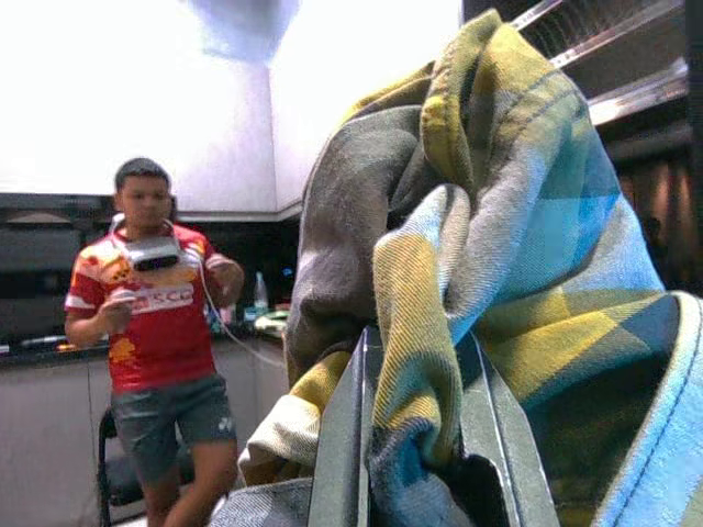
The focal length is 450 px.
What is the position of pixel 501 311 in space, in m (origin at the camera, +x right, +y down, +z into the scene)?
(0.031, 0.010, 0.094)

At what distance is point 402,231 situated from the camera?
0.078 metres

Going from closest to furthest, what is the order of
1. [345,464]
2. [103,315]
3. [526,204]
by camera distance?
[345,464] < [526,204] < [103,315]

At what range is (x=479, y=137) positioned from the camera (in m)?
0.100

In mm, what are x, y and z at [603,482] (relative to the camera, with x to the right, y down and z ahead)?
(49, 44, 89)

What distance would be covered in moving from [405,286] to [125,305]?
1200 millimetres

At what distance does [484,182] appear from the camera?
9.6 cm

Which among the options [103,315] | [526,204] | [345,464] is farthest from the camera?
[103,315]

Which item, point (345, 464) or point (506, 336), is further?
point (506, 336)

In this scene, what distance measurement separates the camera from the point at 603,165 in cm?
10.5

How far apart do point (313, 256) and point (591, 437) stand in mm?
77

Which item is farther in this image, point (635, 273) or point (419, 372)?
point (635, 273)

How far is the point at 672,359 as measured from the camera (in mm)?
88

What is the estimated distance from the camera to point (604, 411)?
0.090 meters

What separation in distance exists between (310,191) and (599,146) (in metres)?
0.076

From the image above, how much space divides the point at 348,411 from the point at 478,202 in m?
0.050

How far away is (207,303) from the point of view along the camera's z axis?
54.77 inches

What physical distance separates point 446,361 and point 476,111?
6.0 cm

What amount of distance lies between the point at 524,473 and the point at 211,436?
1.331 m

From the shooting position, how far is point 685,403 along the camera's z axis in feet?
0.263

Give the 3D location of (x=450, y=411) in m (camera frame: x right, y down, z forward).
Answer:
(0.014, 0.022, 0.065)

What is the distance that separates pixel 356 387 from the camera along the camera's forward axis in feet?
0.233
